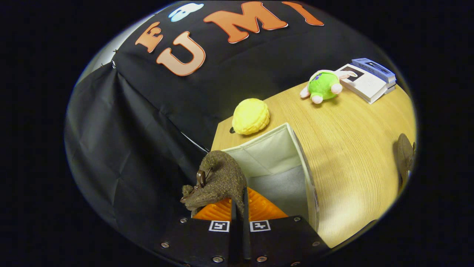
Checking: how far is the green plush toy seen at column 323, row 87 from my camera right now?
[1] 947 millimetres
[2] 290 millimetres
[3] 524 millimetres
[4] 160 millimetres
[2] 290 millimetres
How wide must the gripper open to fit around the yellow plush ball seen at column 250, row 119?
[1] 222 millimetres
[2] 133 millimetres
[2] 133 millimetres
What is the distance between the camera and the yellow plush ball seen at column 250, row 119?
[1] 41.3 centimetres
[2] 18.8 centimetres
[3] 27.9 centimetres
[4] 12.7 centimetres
[1] 41.3 centimetres
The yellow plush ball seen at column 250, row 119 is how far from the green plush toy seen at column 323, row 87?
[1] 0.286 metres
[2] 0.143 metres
[1] 0.286 metres
